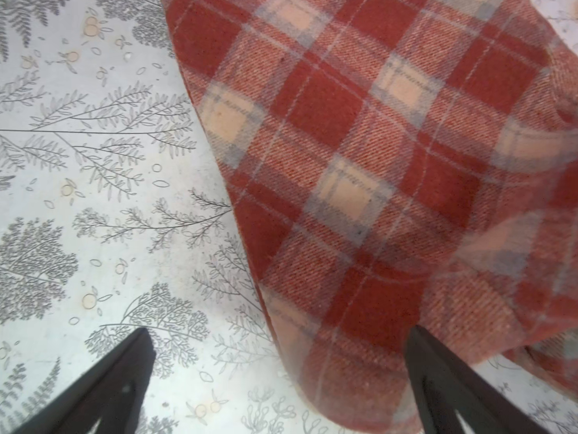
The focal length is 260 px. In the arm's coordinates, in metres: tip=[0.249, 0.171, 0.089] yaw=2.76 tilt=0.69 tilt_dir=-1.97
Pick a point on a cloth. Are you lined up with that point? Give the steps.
Cloth: at (436, 164)
Going straight down, the gripper lands at: (275, 308)
Gap right in the image ≈ 0.115 m
Gap up in the image ≈ 0.088 m
Image right, in the arm's axes = (cos(yaw), sin(yaw)) = (cos(2.76), sin(2.76)) = (-0.928, 0.372)
Image up, in the arm's axes = (-sin(yaw), cos(yaw)) = (-0.372, -0.928)
Move = gap right × image right + gap up × image up = 0.115 × (-0.928, 0.372) + 0.088 × (-0.372, -0.928) = (-0.139, -0.039) m
New position = tip + move = (0.249, 0.171) + (-0.139, -0.039) = (0.110, 0.132) m
Distance to move = √((-0.139)² + (-0.039)²) = 0.144 m
Lined up (within 0.02 m)? 0.144 ≥ 0.02, so no
